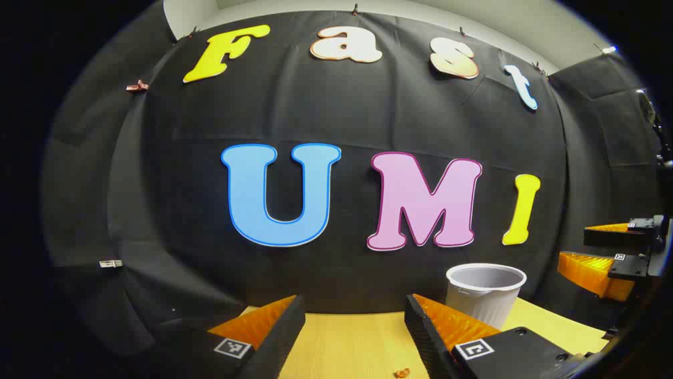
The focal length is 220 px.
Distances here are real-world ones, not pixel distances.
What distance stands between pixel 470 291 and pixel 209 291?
0.751m

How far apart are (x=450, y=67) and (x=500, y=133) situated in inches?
10.39

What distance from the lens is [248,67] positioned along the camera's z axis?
472 mm

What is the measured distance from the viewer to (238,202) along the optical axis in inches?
19.13

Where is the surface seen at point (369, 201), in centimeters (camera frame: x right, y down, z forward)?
(7.8, 3.1, 50.0)

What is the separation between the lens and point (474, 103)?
1.572 feet

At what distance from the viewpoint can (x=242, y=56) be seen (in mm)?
471

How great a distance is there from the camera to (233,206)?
48.7 cm

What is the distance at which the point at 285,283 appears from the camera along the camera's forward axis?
1.684 ft

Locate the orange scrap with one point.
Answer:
[402, 373]

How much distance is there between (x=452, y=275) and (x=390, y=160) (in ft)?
1.225

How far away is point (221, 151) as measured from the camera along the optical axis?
1.580 ft

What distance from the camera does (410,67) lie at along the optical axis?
47.1cm

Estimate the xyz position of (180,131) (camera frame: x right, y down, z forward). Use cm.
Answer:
(-45.6, -19.7, 48.0)

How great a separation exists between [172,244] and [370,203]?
2.037 feet
